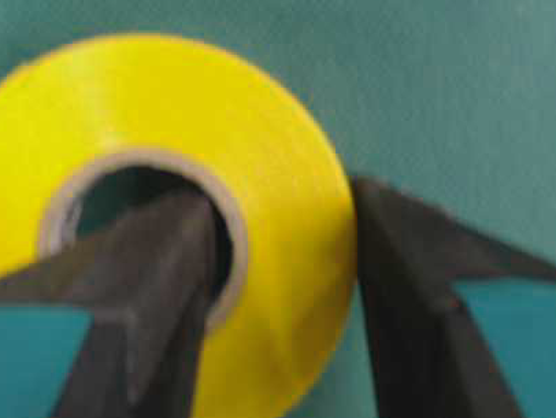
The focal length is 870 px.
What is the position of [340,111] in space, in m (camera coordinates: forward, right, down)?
(0.162, 0.012, -0.018)

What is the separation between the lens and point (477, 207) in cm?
16.5

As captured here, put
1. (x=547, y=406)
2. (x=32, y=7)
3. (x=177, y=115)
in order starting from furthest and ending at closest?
(x=32, y=7) > (x=177, y=115) > (x=547, y=406)

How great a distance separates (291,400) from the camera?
0.145m

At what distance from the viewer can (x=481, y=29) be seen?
0.526 feet

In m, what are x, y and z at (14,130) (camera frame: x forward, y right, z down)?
(0.137, -0.042, -0.012)

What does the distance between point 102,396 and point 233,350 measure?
6.1cm

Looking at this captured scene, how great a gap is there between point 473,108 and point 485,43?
12 mm

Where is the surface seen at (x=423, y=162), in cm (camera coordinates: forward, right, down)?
(16.4, 2.7, -0.9)

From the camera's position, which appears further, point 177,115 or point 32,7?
point 32,7

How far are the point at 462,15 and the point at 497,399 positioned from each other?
0.308ft

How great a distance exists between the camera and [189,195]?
144mm

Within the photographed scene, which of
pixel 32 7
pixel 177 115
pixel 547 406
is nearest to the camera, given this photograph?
pixel 547 406

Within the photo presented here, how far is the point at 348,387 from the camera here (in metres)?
0.170

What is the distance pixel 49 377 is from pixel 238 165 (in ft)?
0.190

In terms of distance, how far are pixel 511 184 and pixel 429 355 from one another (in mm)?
76

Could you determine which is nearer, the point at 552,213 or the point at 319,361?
the point at 319,361

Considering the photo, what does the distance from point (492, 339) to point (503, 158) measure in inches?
3.06

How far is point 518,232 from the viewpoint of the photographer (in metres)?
0.166

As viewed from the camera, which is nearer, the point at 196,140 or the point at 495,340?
the point at 495,340

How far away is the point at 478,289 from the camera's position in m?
0.103

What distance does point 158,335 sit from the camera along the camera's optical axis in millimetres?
107

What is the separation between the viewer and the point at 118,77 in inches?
5.37
